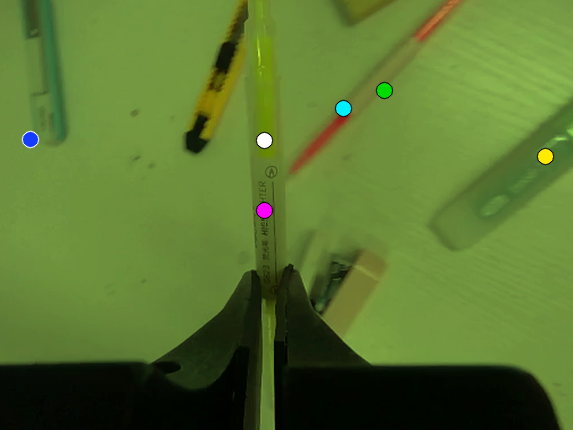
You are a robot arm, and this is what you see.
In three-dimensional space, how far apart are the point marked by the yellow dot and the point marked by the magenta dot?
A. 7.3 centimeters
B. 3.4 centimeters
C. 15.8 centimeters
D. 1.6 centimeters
C
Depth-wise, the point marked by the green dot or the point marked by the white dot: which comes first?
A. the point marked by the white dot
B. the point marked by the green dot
A
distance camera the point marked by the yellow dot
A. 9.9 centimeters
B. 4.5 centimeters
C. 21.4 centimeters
C
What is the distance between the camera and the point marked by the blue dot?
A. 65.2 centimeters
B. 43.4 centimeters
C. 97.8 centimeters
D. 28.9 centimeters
D
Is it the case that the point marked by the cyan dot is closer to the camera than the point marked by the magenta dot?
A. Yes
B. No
B
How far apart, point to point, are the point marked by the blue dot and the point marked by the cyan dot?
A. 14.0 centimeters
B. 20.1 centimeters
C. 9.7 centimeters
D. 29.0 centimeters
B
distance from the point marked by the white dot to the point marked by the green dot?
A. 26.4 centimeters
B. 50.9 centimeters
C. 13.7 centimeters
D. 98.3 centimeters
C
